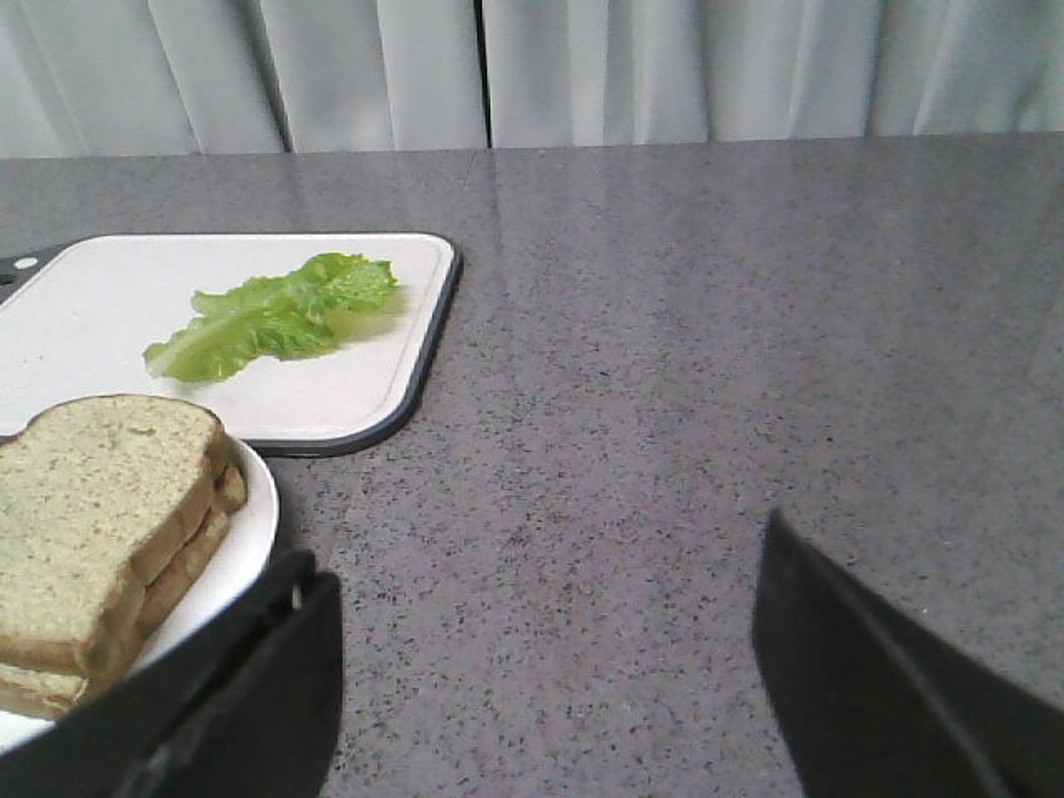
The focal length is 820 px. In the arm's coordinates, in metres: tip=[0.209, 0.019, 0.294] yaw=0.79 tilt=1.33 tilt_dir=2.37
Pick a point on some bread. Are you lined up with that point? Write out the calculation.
Bread: at (108, 477)
Going straight down, the gripper lands: below the image
Gap right in the image ~ -0.196 m
Gap up in the image ~ 0.193 m
Image right, in the arm's axes = (cos(yaw), sin(yaw)) = (cos(0.79), sin(0.79)) = (0.704, 0.710)
Image up, in the arm's axes = (-sin(yaw), cos(yaw)) = (-0.710, 0.704)
Move = gap right * image right + gap up * image up = -0.196 * (0.704, 0.710) + 0.193 * (-0.710, 0.704) = (-0.275, -0.003) m
New position = tip + move = (0.209, 0.019) + (-0.275, -0.003) = (-0.066, 0.016) m
Length of the move = sqrt((-0.275)**2 + (-0.003)**2) = 0.275 m
Lined up (within 0.02 m)? 0.275 >= 0.02, so no
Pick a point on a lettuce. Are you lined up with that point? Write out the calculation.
Lettuce: at (290, 316)
Going straight down, the gripper lands: below the image
Gap right in the image ~ -0.162 m
Gap up in the image ~ 0.358 m
Image right, in the arm's axes = (cos(yaw), sin(yaw)) = (cos(0.79), sin(0.79)) = (0.704, 0.710)
Image up, in the arm's axes = (-sin(yaw), cos(yaw)) = (-0.710, 0.704)
Move = gap right * image right + gap up * image up = -0.162 * (0.704, 0.710) + 0.358 * (-0.710, 0.704) = (-0.368, 0.137) m
New position = tip + move = (0.209, 0.019) + (-0.368, 0.137) = (-0.159, 0.156) m
Length of the move = sqrt((-0.368)**2 + 0.137**2) = 0.393 m
Lined up (within 0.02 m)? 0.393 >= 0.02, so no
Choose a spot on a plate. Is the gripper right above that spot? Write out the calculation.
Plate: at (241, 556)
Going straight down, the gripper lands: below the image
Gap right in the image ~ -0.144 m
Gap up in the image ~ 0.175 m
Image right, in the arm's axes = (cos(yaw), sin(yaw)) = (cos(0.79), sin(0.79)) = (0.704, 0.710)
Image up, in the arm's axes = (-sin(yaw), cos(yaw)) = (-0.710, 0.704)
Move = gap right * image right + gap up * image up = -0.144 * (0.704, 0.710) + 0.175 * (-0.710, 0.704) = (-0.226, 0.021) m
New position = tip + move = (0.209, 0.019) + (-0.226, 0.021) = (-0.017, 0.040) m
Length of the move = sqrt((-0.226)**2 + 0.021**2) = 0.227 m
Lined up (within 0.02 m)? 0.227 >= 0.02, so no
